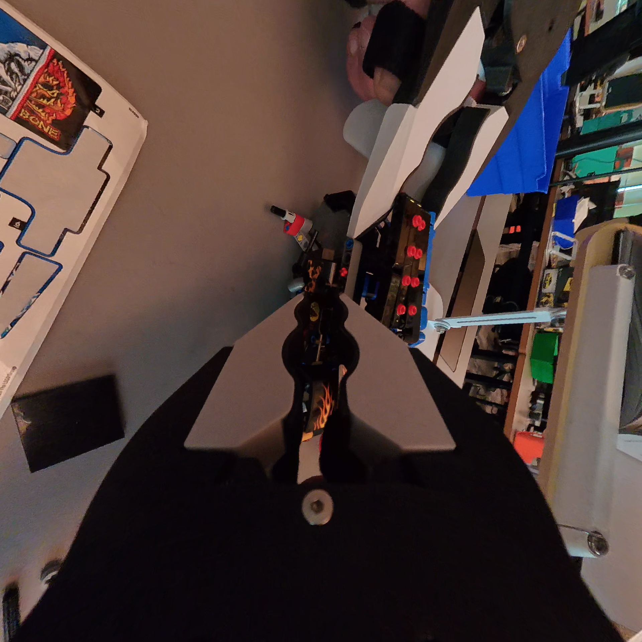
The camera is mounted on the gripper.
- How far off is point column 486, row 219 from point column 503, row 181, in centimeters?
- about 16.0 cm
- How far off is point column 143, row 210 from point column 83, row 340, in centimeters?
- about 6.7 cm
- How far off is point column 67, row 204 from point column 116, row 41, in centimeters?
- about 7.7 cm
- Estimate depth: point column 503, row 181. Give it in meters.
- about 0.391 m
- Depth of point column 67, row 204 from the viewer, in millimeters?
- about 112 mm
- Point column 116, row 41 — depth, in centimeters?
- about 11.8 cm
